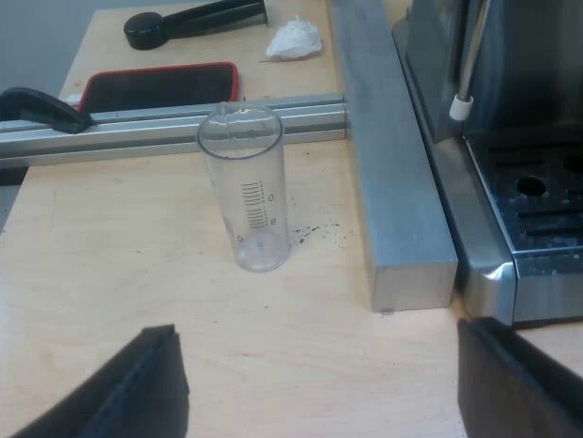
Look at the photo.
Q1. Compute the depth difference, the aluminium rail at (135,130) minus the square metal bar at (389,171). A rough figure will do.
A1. approx. 0.10 metres

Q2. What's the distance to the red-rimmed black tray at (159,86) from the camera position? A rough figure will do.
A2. approx. 0.56 metres

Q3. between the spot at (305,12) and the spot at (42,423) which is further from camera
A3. the spot at (305,12)

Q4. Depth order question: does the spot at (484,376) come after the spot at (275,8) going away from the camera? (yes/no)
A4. no

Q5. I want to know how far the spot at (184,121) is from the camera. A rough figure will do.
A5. approx. 0.50 metres

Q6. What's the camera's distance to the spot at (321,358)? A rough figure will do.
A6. approx. 0.36 metres

